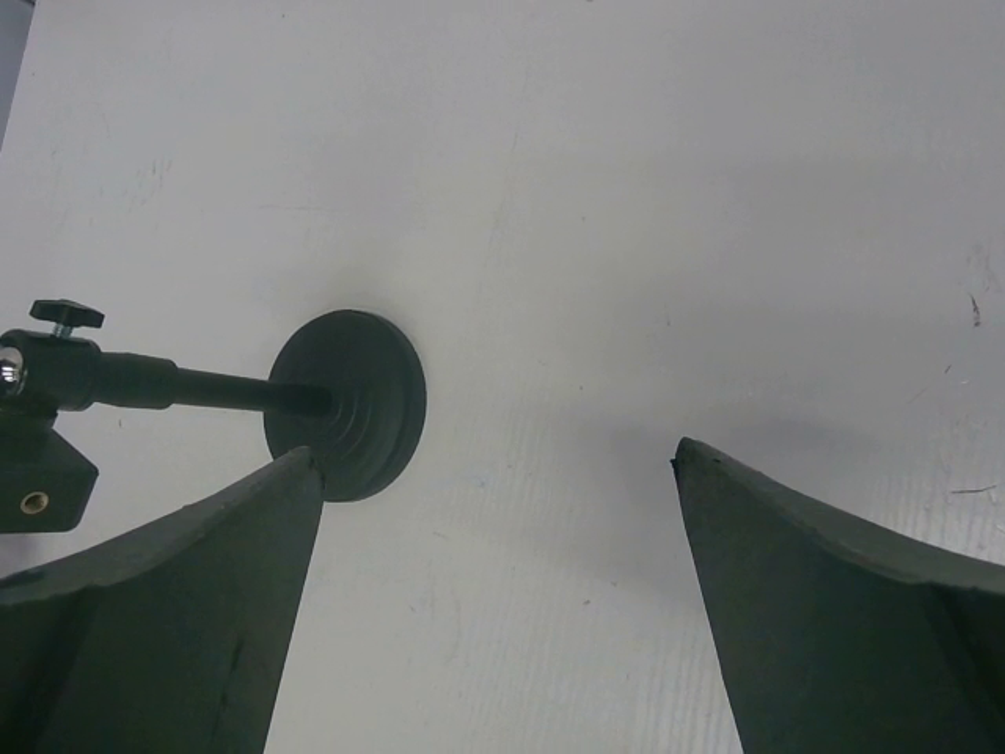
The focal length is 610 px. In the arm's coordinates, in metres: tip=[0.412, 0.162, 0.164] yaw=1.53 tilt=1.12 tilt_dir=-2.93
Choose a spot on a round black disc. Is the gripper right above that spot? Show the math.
Round black disc: at (347, 352)
Going straight down, the gripper lands at: (648, 475)
Gap right in the image ≈ -0.164 m
Gap up in the image ≈ 0.071 m
Image right, in the arm's axes = (cos(yaw), sin(yaw)) = (cos(1.53), sin(1.53)) = (0.041, 0.999)
Image up, in the arm's axes = (-sin(yaw), cos(yaw)) = (-0.999, 0.041)
Move = gap right × image right + gap up × image up = -0.164 × (0.041, 0.999) + 0.071 × (-0.999, 0.041) = (-0.078, -0.161) m
Goal = tip + move = (0.412, 0.162) + (-0.078, -0.161) = (0.334, 0.001) m
Distance to move = √((-0.078)² + (-0.161)²) = 0.179 m
Lined up (within 0.02 m)? 0.179 ≥ 0.02, so no
